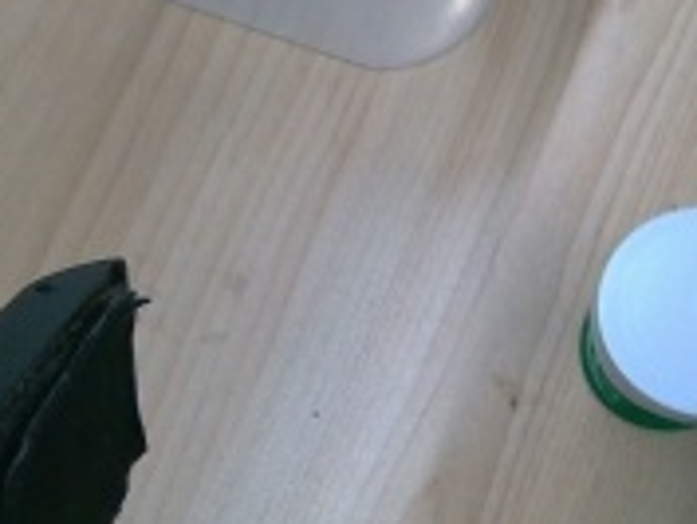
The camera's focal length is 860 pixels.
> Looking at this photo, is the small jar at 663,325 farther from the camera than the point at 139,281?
No.
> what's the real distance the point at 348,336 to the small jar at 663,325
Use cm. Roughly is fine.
9 centimeters.
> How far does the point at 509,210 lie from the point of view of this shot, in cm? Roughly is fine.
23 centimeters.
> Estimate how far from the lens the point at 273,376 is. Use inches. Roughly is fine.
9 inches.
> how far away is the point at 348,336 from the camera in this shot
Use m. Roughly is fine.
0.23 meters.
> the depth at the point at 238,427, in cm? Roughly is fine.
23 centimeters.
